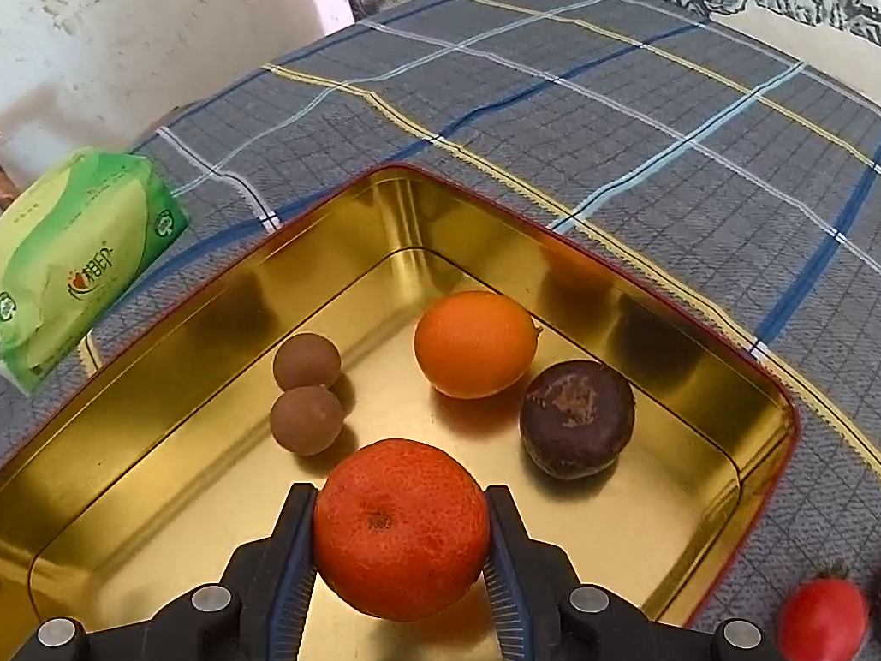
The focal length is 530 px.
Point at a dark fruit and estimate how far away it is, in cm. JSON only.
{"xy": [577, 413], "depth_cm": 15.2}
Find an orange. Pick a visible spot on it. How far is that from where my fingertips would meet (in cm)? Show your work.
Where the fingertips would meet: at (400, 506), depth: about 12.9 cm
Orange: at (401, 521), depth: about 9.8 cm
Ahead = object depth - fingertip depth = 9.8 - 12.9 = -3.1 cm
Right of the fingertips: about 0.0 cm
Down from the fingertips: about -0.6 cm
Distance = sqrt(ahead^2 + right^2 + down^2) = sqrt((-3.1)^2 + 0.0^2 + (-0.6)^2) = 3.2 cm
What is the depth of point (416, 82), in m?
0.335
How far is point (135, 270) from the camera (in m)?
0.258
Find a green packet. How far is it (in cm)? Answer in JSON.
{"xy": [97, 219], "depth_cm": 23.1}
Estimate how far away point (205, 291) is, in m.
0.176
